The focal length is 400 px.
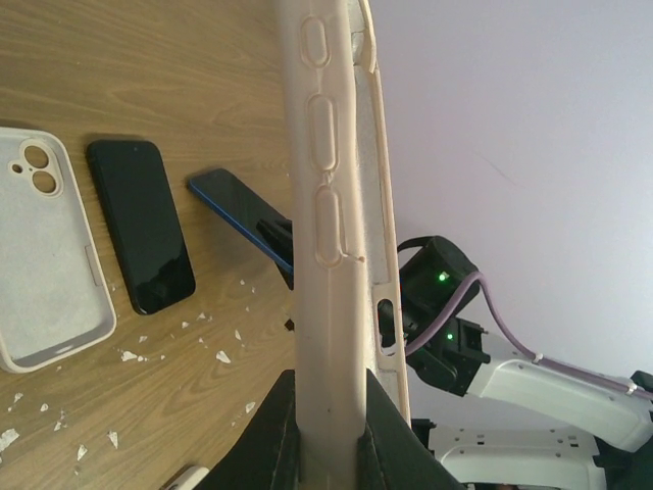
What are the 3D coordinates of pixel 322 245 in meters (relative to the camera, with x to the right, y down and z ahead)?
(0.000, -0.001, 0.063)

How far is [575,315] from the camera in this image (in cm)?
72.0

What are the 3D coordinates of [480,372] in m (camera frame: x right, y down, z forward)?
(0.162, 0.128, 0.416)

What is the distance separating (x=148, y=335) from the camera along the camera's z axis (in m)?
0.334

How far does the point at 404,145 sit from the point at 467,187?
141 millimetres

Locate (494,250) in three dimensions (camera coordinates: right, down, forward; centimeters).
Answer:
(31.6, 0.2, 74.4)

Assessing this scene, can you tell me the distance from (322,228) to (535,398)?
44.8cm

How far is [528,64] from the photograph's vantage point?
26.10 inches

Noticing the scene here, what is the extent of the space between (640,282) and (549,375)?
1.344ft

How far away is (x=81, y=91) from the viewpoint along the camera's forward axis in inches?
12.45

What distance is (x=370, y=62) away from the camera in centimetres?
12.5

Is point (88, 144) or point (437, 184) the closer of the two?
point (88, 144)

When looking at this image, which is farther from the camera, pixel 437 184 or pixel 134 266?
pixel 437 184

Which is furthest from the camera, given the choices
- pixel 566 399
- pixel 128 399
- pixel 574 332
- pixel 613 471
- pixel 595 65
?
pixel 574 332

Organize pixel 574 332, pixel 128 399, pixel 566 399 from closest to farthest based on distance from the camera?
pixel 128 399
pixel 566 399
pixel 574 332

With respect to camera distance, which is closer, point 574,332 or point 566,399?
point 566,399

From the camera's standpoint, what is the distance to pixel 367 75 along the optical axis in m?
0.125

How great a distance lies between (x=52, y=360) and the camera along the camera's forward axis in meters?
0.250

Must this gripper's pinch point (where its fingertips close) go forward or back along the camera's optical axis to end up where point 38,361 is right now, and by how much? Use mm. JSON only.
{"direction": "forward", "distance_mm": 151}

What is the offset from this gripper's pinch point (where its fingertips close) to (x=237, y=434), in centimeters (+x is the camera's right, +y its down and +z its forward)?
(-9.1, 15.7, 31.6)

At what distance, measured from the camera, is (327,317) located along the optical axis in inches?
2.46

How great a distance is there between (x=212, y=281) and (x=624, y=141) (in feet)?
2.207

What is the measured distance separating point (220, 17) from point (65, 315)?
438 mm

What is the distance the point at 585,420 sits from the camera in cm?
41.3

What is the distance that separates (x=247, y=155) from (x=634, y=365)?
749mm

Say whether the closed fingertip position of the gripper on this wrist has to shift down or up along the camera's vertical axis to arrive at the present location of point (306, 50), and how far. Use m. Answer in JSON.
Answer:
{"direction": "up", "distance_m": 0.066}

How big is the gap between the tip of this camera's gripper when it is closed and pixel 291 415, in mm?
26
